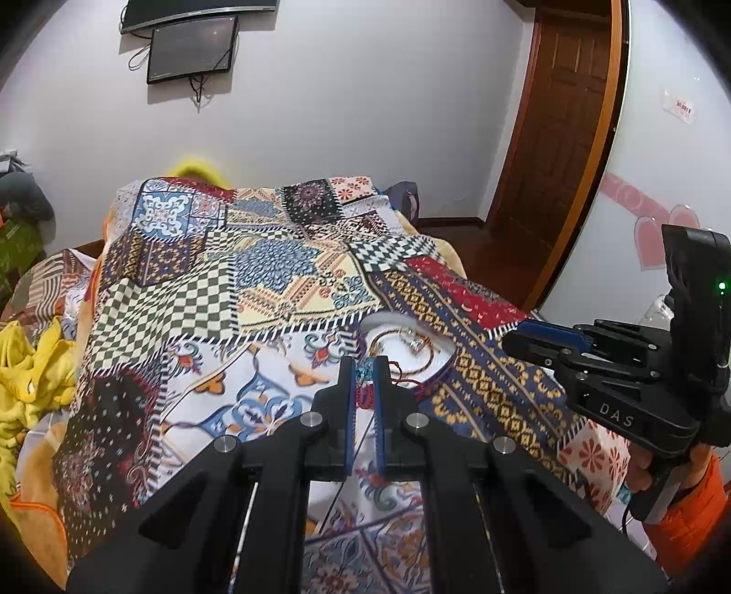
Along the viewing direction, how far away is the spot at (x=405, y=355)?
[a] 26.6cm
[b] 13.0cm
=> a
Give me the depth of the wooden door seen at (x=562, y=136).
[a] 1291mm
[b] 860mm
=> a
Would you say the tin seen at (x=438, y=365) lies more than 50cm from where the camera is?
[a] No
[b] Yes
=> a
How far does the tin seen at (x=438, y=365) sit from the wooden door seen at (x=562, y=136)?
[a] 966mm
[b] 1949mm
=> b
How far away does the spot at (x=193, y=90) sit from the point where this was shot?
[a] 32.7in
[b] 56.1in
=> a
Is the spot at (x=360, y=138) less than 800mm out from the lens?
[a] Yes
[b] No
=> b
